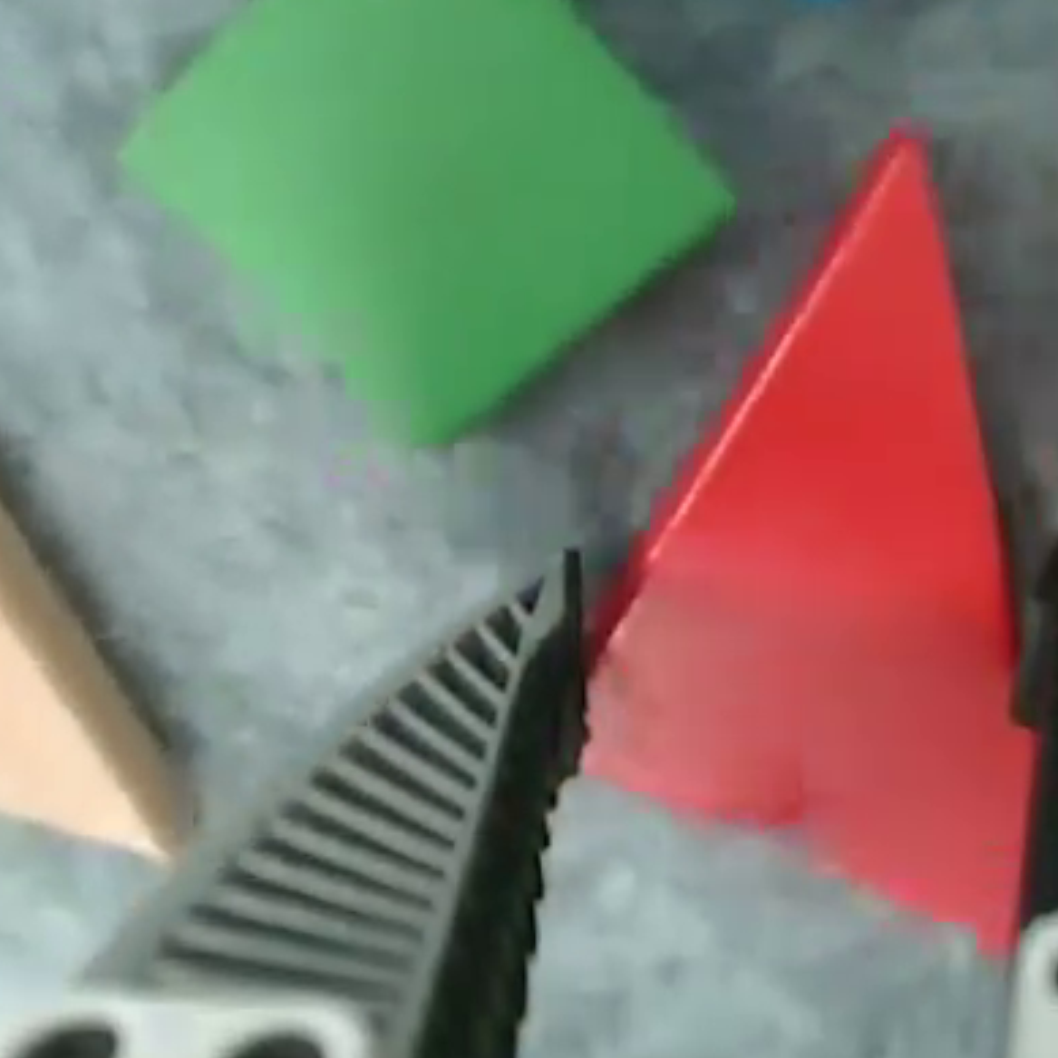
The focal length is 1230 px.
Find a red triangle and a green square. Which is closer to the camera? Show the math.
Red triangle: pixel (809, 640), depth: about 11.4 cm
Green square: pixel (409, 142), depth: about 9.2 cm
Depths: 9.2 < 11.4
Closer to the camera: green square
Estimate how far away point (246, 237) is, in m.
0.094
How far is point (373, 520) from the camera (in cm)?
11.6
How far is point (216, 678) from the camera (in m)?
0.122
